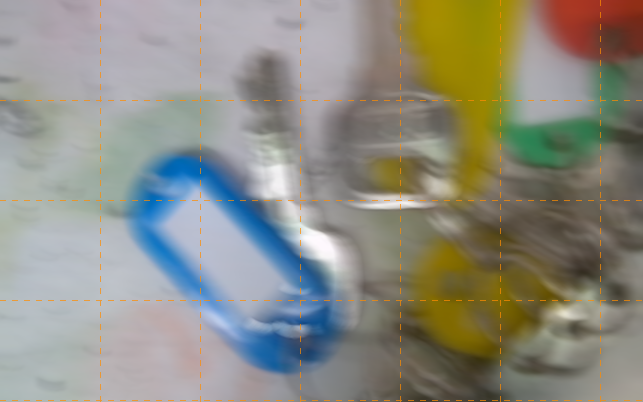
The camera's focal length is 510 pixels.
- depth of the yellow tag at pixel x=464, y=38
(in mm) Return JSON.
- {"estimate_mm": 90}
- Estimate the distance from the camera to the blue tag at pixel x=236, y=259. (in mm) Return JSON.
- {"estimate_mm": 102}
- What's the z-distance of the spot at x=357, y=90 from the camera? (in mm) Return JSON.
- {"estimate_mm": 97}
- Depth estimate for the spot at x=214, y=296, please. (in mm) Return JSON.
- {"estimate_mm": 104}
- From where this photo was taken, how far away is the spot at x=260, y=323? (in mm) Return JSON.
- {"estimate_mm": 103}
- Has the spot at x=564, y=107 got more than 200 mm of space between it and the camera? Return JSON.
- {"estimate": false}
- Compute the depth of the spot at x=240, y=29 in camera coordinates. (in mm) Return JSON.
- {"estimate_mm": 99}
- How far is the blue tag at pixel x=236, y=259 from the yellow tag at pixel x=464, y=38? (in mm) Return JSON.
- {"estimate_mm": 59}
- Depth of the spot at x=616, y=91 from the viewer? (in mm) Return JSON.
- {"estimate_mm": 87}
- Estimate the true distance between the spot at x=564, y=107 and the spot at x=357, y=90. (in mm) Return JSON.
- {"estimate_mm": 39}
